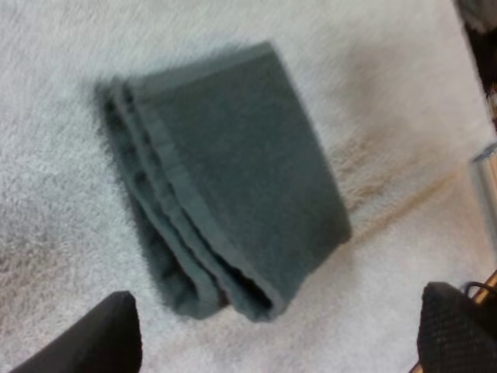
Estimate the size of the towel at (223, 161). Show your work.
Physical span ≈ 16.9 cm
Opposite edges: (193, 65), (273, 318)
Apparent span = √((273 − 193)² + (318 − 65)²) = 265 px
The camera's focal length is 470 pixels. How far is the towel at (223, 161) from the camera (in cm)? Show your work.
Depth = focal length × physical span ÷ apparent span = 470 × 16.9 ÷ 265 = 30.0 cm
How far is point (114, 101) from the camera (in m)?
0.273
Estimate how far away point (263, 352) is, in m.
0.315
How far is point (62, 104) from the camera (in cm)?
25.6
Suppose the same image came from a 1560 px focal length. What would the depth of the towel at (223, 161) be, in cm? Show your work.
Depth = focal length × physical span ÷ apparent span = 1560 × 16.9 ÷ 265 = 99.5 cm
